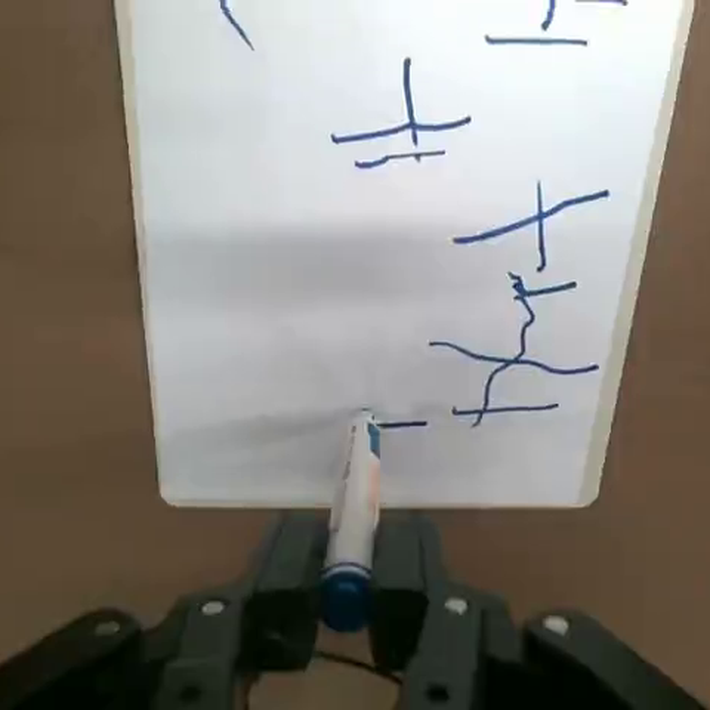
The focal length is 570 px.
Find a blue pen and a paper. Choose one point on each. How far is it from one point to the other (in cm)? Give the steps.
Blue pen: pixel (354, 514), depth ≈ 15.0 cm
Paper: pixel (394, 195), depth ≈ 24.0 cm
Gap in the image plane ≈ 11.0 cm
Depth gap = 24.0 − 15.0 = 9.0 cm
Total distance = √(gap in the image plane² + depth gap²) = √(11.0² + 9.0²) = 14.2 cm
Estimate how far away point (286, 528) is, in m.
0.133
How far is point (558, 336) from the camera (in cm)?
26.7
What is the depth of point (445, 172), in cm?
23.8
